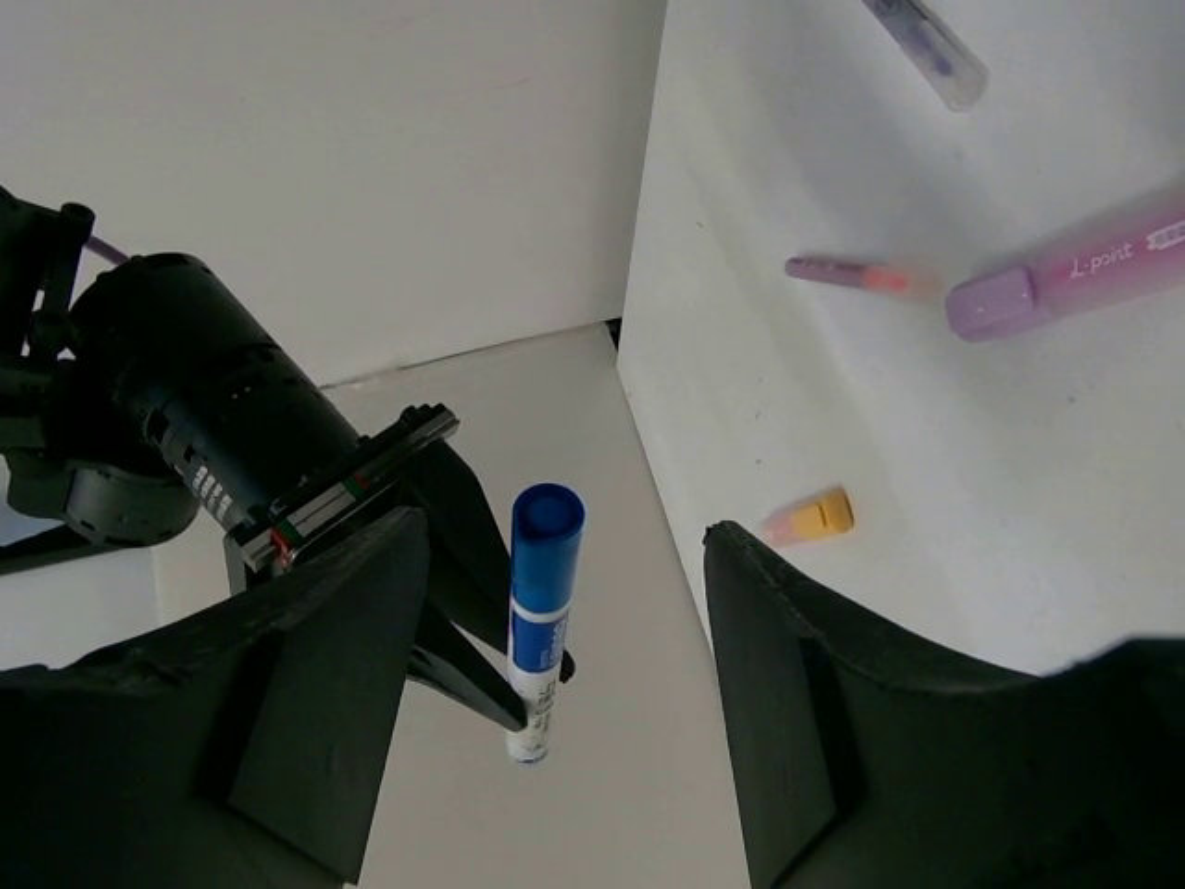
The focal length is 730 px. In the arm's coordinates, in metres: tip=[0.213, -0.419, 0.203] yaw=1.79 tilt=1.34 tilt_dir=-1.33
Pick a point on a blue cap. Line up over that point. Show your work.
Blue cap: pixel (548, 510)
Spot straight below the gripper: (563, 532)
Gap right in the image: about -0.008 m
Gap up in the image: about -0.002 m
Image right, in the arm's axes = (cos(yaw), sin(yaw)) = (cos(1.79), sin(1.79)) = (-0.217, 0.976)
Image up, in the arm's axes = (-sin(yaw), cos(yaw)) = (-0.976, -0.217)
Move = gap right * image right + gap up * image up = -0.008 * (-0.217, 0.976) + (-0.002) * (-0.976, -0.217) = (0.004, -0.007) m
Goal = tip + move = (0.213, -0.419) + (0.004, -0.007) = (0.217, -0.426) m
Length of the move = sqrt(0.004^2 + (-0.007)^2) = 0.008 m
Already lined up (within 0.02 m)? 0.008 < 0.02, so yes
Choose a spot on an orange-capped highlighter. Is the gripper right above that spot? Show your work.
Orange-capped highlighter: pixel (821, 517)
Spot straight below the gripper: (563, 532)
Gap right in the image: about -0.112 m, ignoring height (the point only appears right of the landing spot because of the viewpoint)
Gap up in the image: about -0.219 m, ignoring height (the point only appears above the landing spot because of the viewpoint)
Image right, in the arm's axes = (cos(yaw), sin(yaw)) = (cos(1.79), sin(1.79)) = (-0.217, 0.976)
Image up, in the arm's axes = (-sin(yaw), cos(yaw)) = (-0.976, -0.217)
Move = gap right * image right + gap up * image up = -0.112 * (-0.217, 0.976) + (-0.219) * (-0.976, -0.217) = (0.238, -0.062) m
Goal = tip + move = (0.213, -0.419) + (0.238, -0.062) = (0.451, -0.481) m
Length of the move = sqrt(0.238^2 + (-0.062)^2) = 0.246 m
Lined up (within 0.02 m)? 0.246 >= 0.02, so no
